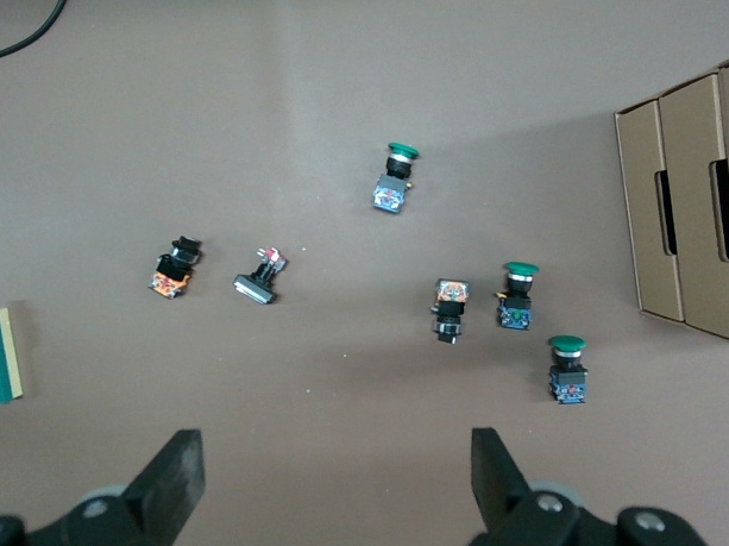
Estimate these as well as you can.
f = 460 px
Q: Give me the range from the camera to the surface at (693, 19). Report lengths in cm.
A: I'd estimate 52.7cm.
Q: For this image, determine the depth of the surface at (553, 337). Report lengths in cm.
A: I'd say 57.3cm.
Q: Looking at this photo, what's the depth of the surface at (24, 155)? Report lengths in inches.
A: Approximately 23.1in.
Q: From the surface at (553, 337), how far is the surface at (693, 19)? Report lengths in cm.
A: Close to 40.2cm.
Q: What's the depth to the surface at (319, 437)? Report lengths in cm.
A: Looks like 60.5cm.
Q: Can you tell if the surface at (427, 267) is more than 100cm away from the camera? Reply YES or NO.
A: NO
